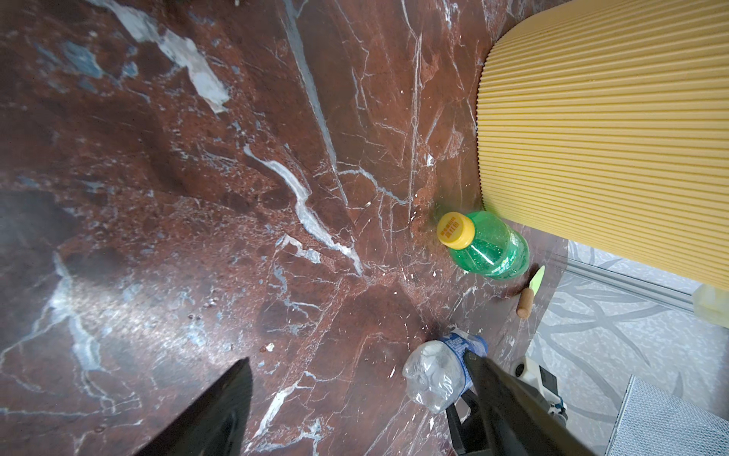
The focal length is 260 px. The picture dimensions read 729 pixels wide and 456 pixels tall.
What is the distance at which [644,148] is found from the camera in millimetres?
178

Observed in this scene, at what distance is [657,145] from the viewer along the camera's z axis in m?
0.172

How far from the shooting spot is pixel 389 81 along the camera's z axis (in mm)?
187

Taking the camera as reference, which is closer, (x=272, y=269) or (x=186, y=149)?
(x=186, y=149)

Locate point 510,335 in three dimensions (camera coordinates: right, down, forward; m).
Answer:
(0.329, 0.227, 0.573)

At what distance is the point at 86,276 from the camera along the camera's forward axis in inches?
4.32

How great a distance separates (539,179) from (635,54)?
9.9 cm

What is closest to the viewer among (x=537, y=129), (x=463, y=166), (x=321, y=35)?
(x=321, y=35)

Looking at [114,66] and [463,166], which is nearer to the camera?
[114,66]

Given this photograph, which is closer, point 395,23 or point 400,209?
point 395,23

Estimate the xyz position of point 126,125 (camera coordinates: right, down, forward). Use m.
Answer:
(-0.099, -0.040, 0.106)

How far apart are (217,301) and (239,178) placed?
0.067m

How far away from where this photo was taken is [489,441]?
0.084 metres

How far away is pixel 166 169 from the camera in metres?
0.118

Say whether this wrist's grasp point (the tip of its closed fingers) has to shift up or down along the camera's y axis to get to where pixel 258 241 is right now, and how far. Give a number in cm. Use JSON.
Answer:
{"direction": "up", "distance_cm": 4.3}

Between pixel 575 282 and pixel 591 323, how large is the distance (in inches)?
4.70

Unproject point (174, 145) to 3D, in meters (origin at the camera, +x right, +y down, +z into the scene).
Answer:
(-0.087, -0.035, 0.118)

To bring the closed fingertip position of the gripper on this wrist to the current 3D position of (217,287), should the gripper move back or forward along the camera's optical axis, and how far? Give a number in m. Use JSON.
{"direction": "forward", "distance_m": 0.051}

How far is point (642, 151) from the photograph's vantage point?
0.179 m

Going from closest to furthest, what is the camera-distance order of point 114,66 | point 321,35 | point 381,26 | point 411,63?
point 114,66 < point 321,35 < point 381,26 < point 411,63

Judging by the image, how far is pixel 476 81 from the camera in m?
0.255

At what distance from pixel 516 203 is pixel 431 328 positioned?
6.68 inches

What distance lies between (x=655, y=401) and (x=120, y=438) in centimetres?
93.9

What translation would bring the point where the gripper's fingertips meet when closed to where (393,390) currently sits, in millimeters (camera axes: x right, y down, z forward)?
(36, 127, 204)

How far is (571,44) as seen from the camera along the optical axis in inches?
8.05

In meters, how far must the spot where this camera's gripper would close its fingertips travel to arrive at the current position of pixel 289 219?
0.100
